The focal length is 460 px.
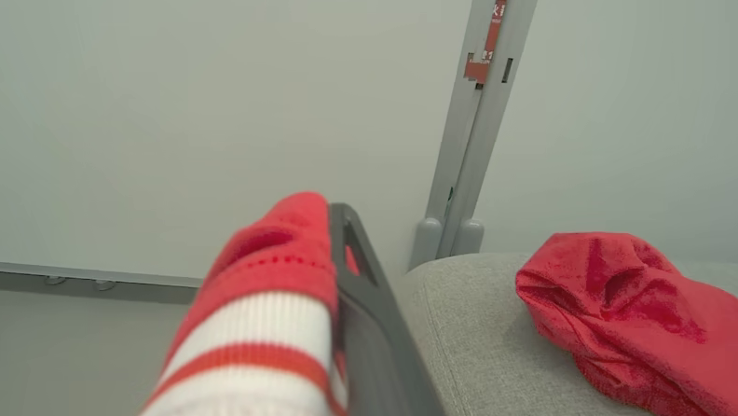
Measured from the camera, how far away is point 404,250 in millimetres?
791

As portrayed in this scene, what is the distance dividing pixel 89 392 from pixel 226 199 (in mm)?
364

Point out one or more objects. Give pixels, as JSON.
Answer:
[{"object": "jersey", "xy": [262, 347]}]

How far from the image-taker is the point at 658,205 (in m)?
0.793

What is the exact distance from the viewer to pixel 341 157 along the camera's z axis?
705mm

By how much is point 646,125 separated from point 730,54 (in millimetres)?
136

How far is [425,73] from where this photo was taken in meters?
0.665

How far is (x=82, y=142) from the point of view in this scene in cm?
64.6

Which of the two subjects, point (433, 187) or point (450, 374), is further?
point (433, 187)

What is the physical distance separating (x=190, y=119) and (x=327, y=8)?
253mm

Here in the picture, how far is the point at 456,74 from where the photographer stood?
0.672 meters

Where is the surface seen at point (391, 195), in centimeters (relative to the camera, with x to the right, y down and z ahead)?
(3.5, -2.2, 74.3)

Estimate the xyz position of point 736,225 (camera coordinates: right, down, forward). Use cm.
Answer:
(61.3, 2.9, 82.3)

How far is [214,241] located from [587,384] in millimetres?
584

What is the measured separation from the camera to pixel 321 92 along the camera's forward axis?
658mm

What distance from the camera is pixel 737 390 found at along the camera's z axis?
0.283 meters

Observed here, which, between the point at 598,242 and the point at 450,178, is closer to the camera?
the point at 598,242
